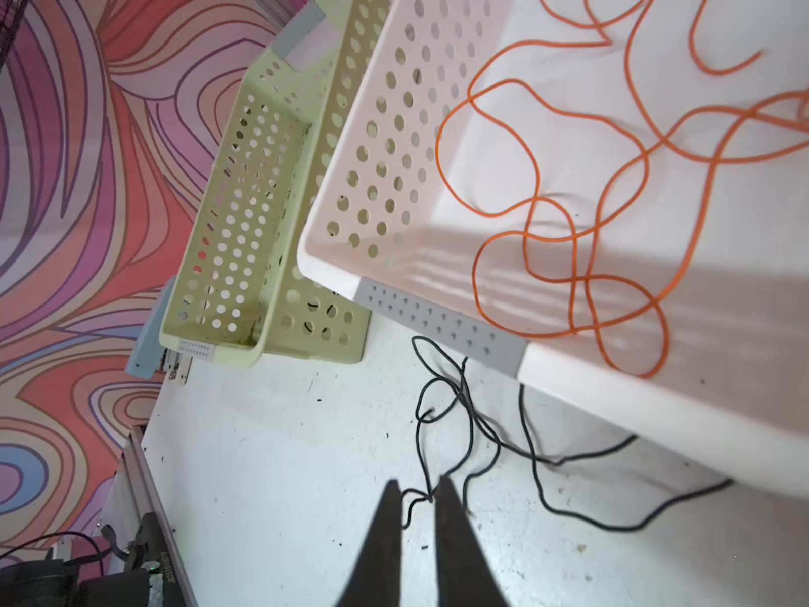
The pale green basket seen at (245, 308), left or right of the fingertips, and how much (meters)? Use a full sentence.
The lateral offset of the pale green basket seen at (245, 308) from the gripper fingertips is 0.181 meters left.
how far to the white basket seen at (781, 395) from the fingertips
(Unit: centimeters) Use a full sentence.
From the end effector fingertips to the white basket seen at (781, 395) it is 12.9 centimeters.
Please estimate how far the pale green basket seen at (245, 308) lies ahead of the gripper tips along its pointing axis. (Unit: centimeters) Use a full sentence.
Along the tool axis, the pale green basket seen at (245, 308) sits beyond the tool tip by 27.3 centimeters.
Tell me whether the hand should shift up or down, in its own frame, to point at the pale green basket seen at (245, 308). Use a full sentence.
In the gripper's own frame, pointing straight at the pale green basket seen at (245, 308) requires the gripper to move down.
